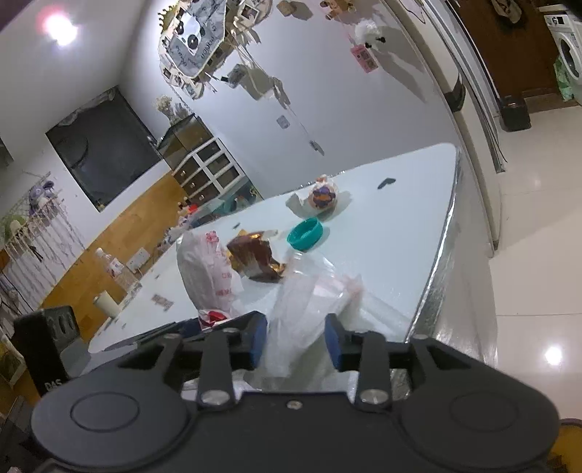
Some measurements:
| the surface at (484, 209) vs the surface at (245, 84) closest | The surface at (484, 209). |
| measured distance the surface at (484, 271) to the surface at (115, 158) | 2132 mm. |
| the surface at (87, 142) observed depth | 1399 mm. |
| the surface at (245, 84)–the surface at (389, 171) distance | 998 mm. |
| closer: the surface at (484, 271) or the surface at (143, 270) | The surface at (484, 271). |
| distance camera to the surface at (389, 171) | 358 mm. |
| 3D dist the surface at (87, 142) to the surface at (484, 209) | 2409 mm. |
